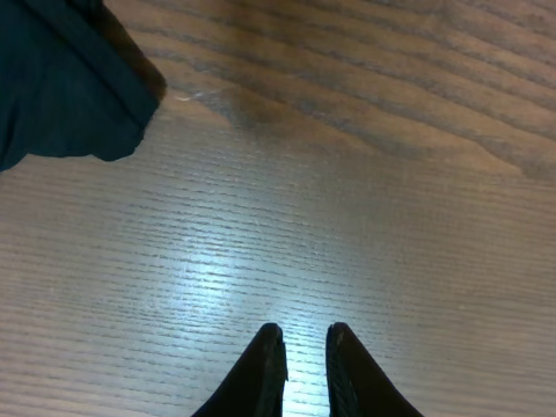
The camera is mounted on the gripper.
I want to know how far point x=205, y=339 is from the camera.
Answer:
Its depth is about 21.7 cm.
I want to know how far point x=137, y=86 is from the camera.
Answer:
Its depth is about 17.1 cm.
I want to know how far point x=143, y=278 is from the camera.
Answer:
Its depth is about 20.7 cm.
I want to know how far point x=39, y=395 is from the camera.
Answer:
Its depth is about 22.2 cm.
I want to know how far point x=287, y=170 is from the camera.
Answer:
Its depth is about 19.5 cm.
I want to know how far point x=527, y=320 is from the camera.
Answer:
Its depth is about 22.3 cm.
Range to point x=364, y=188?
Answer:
19.9 cm or so.
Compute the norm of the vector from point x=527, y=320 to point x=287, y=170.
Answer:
Looks like 17.8 cm.
